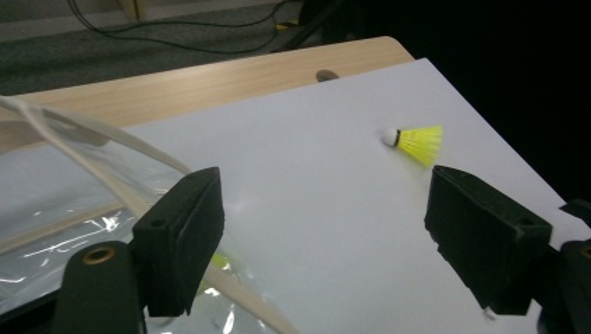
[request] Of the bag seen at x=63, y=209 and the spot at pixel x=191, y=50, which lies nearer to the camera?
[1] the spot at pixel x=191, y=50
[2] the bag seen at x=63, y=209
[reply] 2
